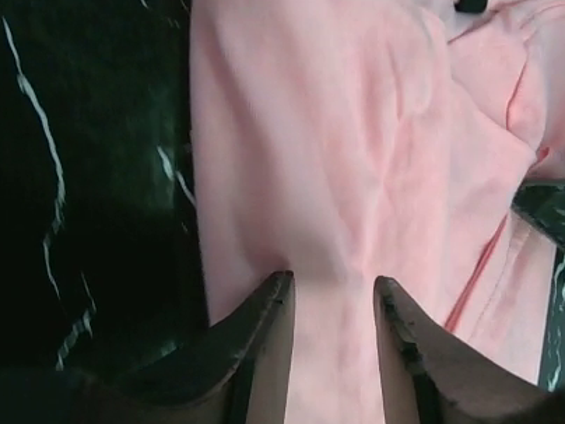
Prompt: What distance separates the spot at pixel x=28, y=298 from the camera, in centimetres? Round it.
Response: About 12 cm

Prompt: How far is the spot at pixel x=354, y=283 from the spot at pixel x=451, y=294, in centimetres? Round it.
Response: About 7 cm

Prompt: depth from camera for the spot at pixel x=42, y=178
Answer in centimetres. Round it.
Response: About 11 cm

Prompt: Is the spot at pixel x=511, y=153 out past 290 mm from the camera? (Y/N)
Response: N

